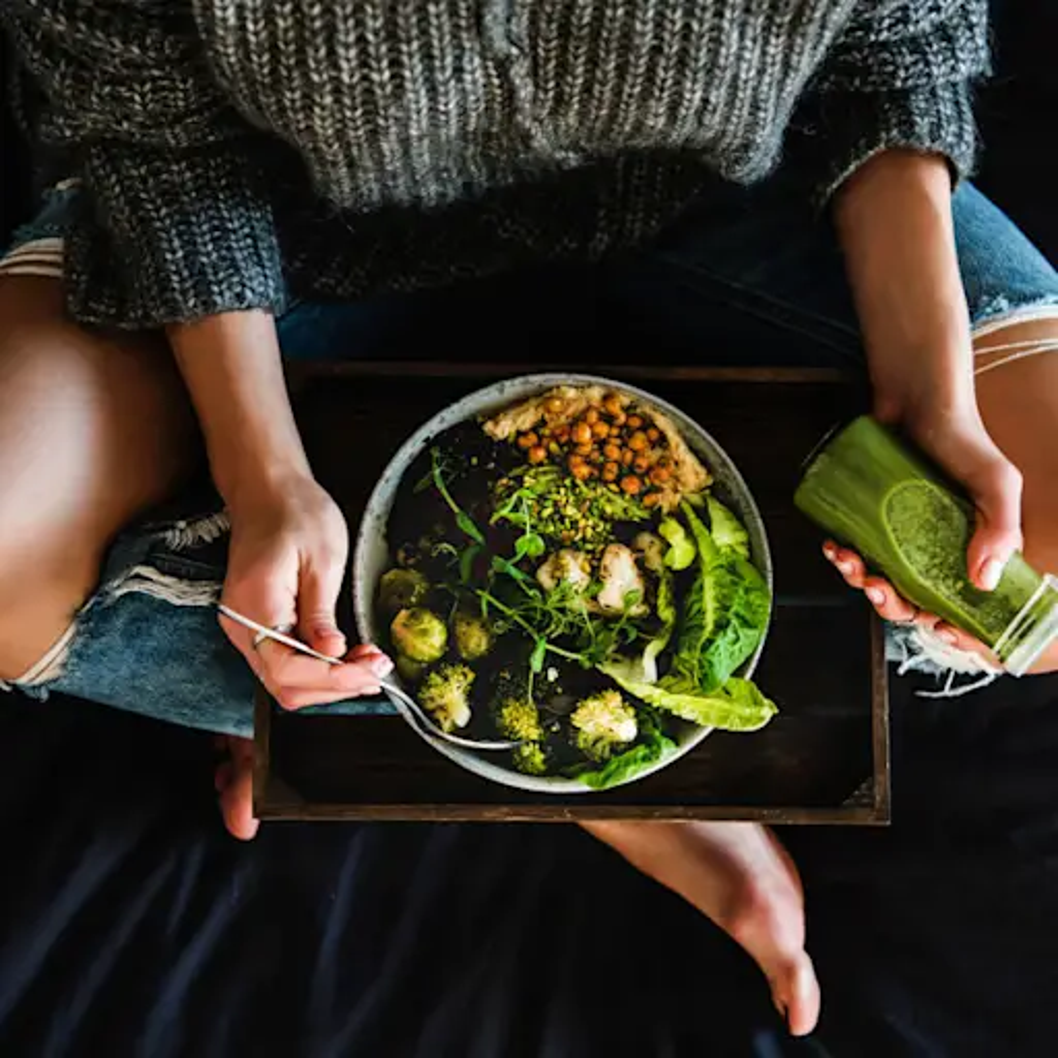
From where this photo was taken, how far away is the metal fork in centimeters? Just the number.
=> 106.8
Using depth, how far is the white bowl at (494, 403) from the wooden tray at (695, 786) in centimeters? Just the number.
=> 25.4
In three-dimensional space, how far apart are pixel (707, 424) and the metal fork at (385, 685) in centimeters? Just the number.
=> 25.9
